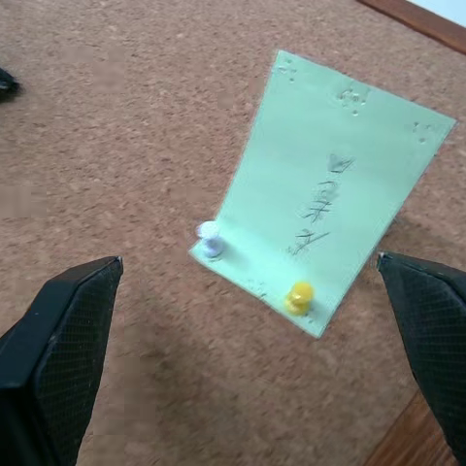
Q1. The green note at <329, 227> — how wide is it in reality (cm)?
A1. 5.4 cm

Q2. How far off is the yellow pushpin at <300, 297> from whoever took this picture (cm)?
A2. 11.4 cm

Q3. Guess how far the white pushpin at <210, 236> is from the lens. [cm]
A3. 12.2 cm

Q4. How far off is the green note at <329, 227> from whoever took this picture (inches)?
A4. 4.9 in

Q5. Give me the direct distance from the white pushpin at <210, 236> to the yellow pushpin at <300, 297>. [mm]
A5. 34 mm

